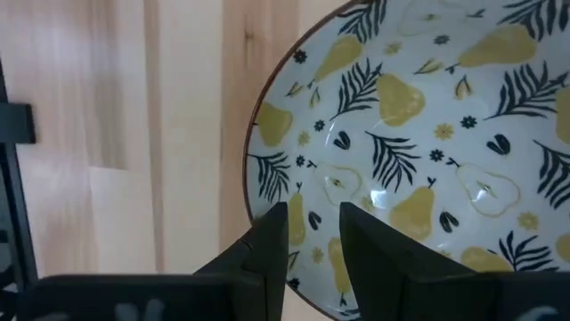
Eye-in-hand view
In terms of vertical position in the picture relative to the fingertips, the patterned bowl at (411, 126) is further up.
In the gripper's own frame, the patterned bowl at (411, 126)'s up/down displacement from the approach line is 2.4 centimetres up.
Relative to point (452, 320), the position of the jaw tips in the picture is higher.
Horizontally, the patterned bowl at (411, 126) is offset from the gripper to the right.
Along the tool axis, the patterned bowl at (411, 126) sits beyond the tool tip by 3.7 centimetres.
